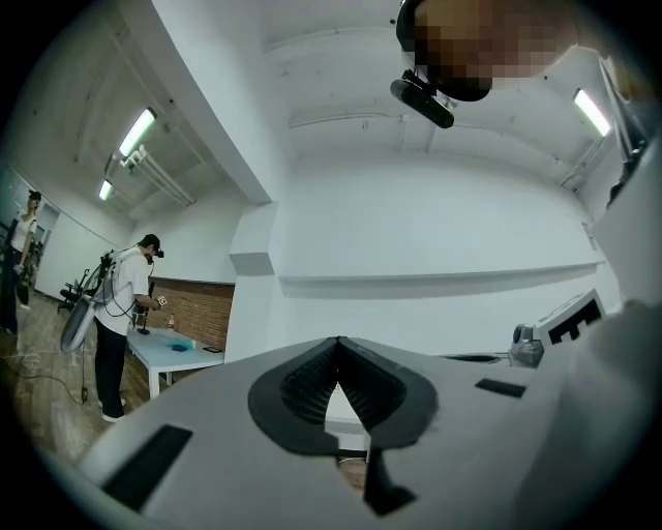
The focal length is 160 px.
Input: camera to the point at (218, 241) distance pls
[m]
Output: 1.529
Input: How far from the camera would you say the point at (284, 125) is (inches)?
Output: 51.3
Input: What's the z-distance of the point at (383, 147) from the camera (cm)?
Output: 154.5
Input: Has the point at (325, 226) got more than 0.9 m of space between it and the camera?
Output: Yes.
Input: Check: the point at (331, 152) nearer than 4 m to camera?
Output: Yes.
